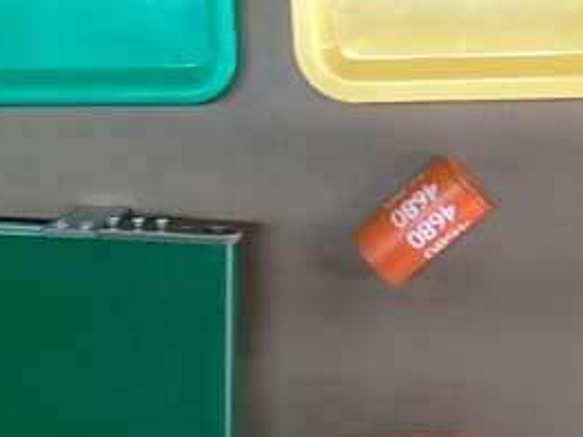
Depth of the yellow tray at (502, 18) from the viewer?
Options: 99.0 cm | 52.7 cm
52.7 cm
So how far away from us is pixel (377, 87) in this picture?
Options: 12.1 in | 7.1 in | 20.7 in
20.7 in
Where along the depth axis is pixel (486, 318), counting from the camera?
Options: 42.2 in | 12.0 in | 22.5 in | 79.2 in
22.5 in
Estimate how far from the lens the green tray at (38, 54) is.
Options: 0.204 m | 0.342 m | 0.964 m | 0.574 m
0.574 m
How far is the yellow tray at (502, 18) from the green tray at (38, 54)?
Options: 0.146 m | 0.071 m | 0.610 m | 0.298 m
0.298 m
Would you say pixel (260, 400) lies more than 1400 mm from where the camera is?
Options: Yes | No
No
